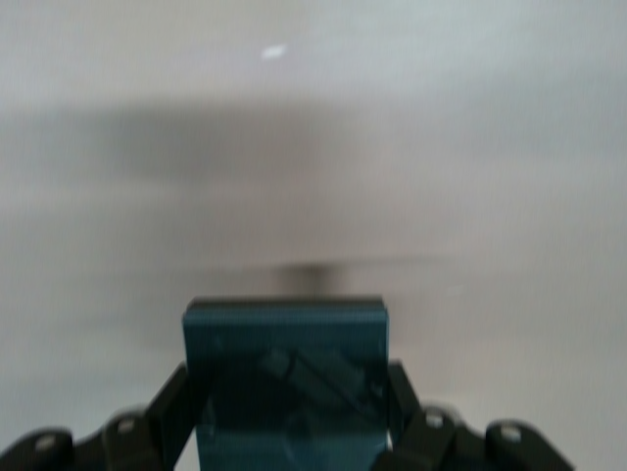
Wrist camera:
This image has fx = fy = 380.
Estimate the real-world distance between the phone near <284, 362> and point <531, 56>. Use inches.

6.0

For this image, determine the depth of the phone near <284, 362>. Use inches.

5.1

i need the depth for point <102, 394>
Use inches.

8.4

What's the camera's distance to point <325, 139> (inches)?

6.4

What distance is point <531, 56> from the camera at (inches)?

6.0

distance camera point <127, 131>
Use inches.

6.4

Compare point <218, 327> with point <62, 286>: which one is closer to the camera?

point <218, 327>

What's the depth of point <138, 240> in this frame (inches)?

7.1

